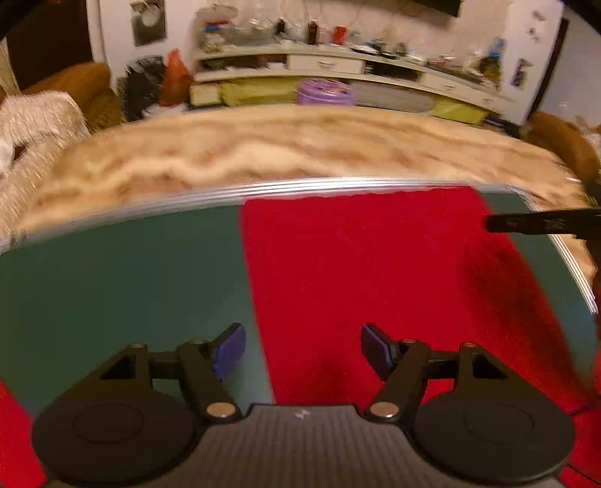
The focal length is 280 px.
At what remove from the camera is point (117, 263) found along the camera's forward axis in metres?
0.230

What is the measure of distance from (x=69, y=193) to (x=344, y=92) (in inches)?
44.55

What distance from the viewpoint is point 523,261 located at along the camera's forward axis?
27.5 cm

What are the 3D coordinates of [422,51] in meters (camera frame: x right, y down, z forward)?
(0.904, -1.511, 1.526)

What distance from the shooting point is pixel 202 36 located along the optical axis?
123.0 centimetres

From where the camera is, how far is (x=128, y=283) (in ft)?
0.716

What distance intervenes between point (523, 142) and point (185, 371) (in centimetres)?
97.1

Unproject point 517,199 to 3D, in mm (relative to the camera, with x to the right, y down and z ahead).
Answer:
(369, -95, 365)

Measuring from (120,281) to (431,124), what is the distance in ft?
2.076

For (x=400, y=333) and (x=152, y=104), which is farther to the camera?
(x=152, y=104)

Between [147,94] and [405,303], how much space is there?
1.885 meters

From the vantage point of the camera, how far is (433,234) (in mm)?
285

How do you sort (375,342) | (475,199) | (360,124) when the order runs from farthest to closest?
(360,124), (475,199), (375,342)

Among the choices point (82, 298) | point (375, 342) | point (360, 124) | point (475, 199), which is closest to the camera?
point (375, 342)

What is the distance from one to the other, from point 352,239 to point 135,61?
1.923m

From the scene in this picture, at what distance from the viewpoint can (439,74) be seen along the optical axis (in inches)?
56.65

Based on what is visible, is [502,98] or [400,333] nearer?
[400,333]

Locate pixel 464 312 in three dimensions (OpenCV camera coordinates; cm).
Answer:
(15.3, 5.4, 22.6)

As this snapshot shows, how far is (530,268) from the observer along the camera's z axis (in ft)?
0.890

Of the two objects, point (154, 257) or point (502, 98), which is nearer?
point (154, 257)

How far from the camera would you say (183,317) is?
0.206 meters

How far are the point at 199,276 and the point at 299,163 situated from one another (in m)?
0.217

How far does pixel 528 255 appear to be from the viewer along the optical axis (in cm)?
28.5
